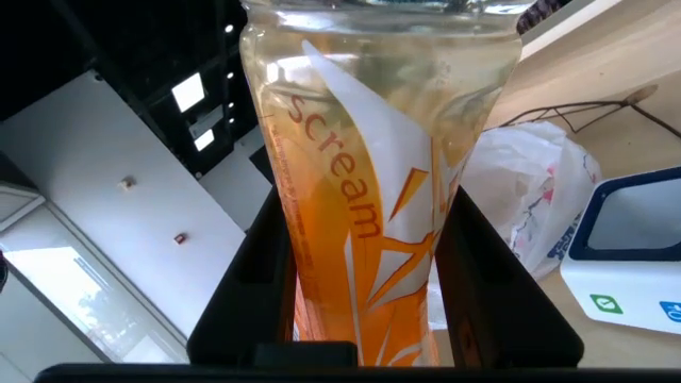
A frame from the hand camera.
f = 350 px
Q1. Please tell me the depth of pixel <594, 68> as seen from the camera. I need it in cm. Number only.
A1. 60.4

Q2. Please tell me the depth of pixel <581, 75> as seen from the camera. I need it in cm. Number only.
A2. 62.8

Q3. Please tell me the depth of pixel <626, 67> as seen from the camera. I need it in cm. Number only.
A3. 56.7

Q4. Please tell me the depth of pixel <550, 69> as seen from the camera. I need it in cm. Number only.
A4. 66.5

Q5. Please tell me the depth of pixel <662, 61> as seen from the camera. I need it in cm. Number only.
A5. 52.7

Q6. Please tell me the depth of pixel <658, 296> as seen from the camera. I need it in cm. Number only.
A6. 23.1

